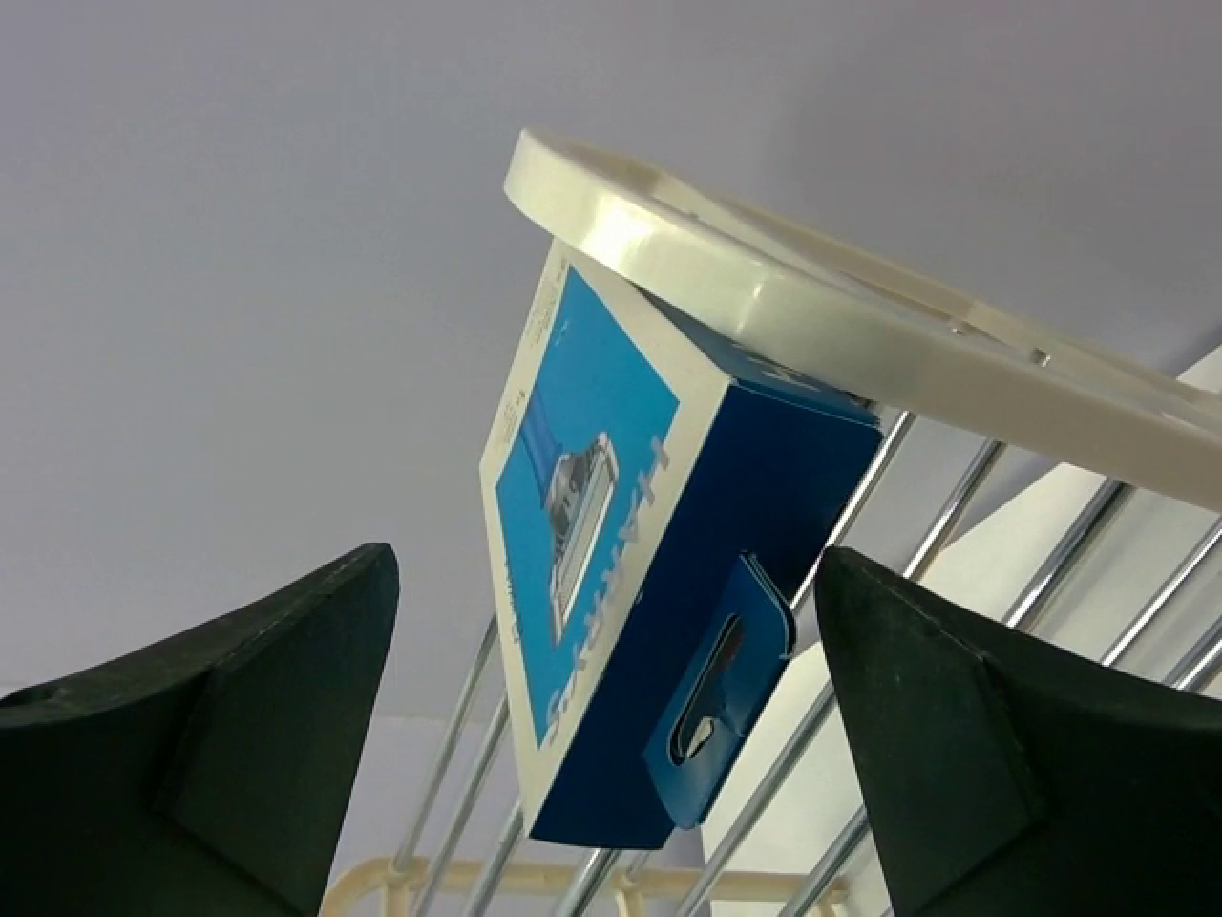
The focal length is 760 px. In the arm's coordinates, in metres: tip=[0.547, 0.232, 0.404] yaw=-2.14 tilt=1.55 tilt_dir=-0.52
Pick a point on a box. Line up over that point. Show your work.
Box: pixel (669, 476)
Spot straight below the gripper: (641, 560)
Offset right in the picture ≈ 0.013 m
Offset up in the picture ≈ 0.012 m
Picture right, in the arm's axes = (cos(yaw), sin(yaw)) = (cos(-2.14), sin(-2.14)) = (-0.539, -0.842)
Picture up, in the arm's axes = (-sin(yaw), cos(yaw)) = (0.842, -0.539)
Move = offset right * picture right + offset up * picture up = 0.013 * (-0.539, -0.842) + 0.012 * (0.842, -0.539) = (0.003, -0.017) m
New position = tip + move = (0.547, 0.232) + (0.003, -0.017) = (0.550, 0.215) m
Length of the move = sqrt(0.003^2 + (-0.017)^2) = 0.017 m
Already lined up (within 0.02 m)? 0.017 < 0.02, so yes
